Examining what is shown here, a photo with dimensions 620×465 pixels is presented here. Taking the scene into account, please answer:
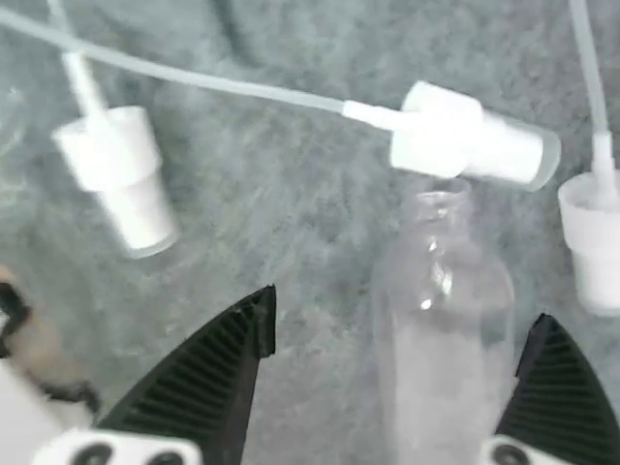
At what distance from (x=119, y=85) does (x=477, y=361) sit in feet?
0.52

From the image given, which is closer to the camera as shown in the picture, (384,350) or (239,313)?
(239,313)

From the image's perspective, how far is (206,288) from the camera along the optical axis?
0.16 m

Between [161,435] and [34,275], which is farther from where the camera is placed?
[34,275]

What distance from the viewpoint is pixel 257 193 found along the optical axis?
0.476 feet

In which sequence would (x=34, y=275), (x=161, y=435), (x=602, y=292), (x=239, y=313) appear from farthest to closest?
(x=34, y=275) > (x=602, y=292) > (x=239, y=313) > (x=161, y=435)

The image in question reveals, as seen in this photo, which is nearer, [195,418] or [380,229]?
[195,418]

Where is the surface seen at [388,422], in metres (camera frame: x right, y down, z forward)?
(0.030, 0.081, 0.186)

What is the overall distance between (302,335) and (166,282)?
55 mm

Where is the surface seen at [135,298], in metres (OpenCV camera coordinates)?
(-0.069, 0.024, 0.163)

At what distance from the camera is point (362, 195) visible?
14.5 centimetres

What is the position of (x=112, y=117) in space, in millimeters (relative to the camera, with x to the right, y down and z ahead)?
(-57, -32, 121)

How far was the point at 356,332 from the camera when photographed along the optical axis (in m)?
0.17

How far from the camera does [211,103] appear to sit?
133 millimetres

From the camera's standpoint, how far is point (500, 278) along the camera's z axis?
0.16 m

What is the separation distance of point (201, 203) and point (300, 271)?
4.2 centimetres

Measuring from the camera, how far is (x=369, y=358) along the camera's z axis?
6.78 inches

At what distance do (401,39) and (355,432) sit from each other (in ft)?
0.51

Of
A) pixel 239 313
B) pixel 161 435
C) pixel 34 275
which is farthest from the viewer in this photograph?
pixel 34 275

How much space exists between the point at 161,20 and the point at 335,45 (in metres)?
0.05

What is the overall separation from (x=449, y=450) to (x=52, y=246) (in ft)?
0.59

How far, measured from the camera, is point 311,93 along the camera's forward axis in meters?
0.13

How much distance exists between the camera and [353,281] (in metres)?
0.16
